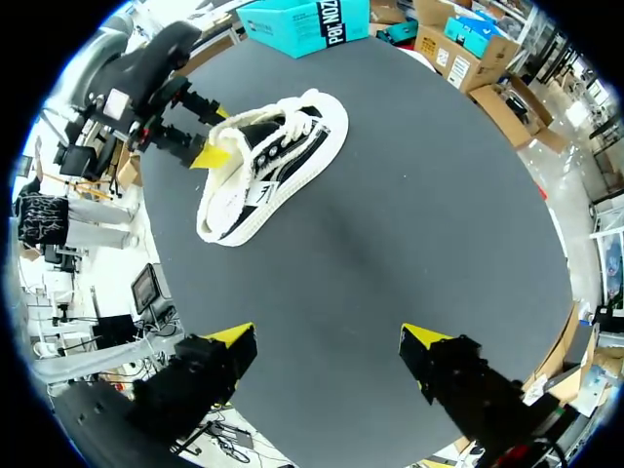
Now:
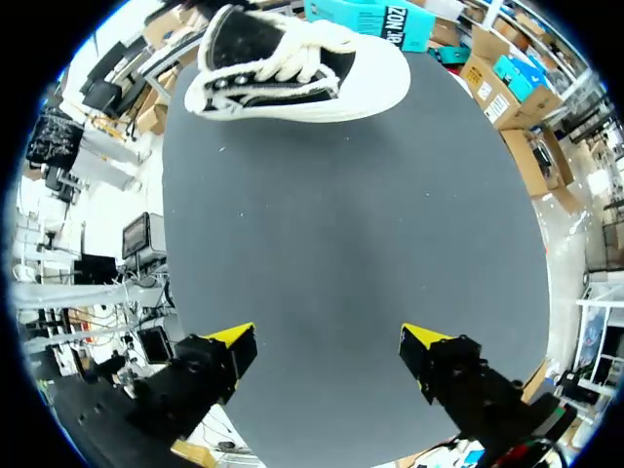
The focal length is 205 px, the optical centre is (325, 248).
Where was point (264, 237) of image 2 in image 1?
[257, 263]
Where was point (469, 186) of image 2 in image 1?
[450, 156]
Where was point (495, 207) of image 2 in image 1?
[483, 169]
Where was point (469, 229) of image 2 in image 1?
[461, 200]
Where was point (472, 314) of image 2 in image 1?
[487, 286]
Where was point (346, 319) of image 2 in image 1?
[357, 325]
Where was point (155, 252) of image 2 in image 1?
[167, 299]
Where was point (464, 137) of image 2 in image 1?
[432, 109]
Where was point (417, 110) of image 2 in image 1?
[377, 95]
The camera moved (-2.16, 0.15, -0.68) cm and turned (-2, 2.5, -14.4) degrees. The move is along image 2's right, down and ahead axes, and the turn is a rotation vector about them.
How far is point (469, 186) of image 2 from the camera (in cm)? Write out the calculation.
In image 1: (450, 156)
Lens distortion: too large to triangulate
Depth by eye ~ 25.7 cm
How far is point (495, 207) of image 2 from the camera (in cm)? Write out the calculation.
In image 1: (483, 169)
Lens distortion: too large to triangulate
Depth by eye ~ 25.2 cm
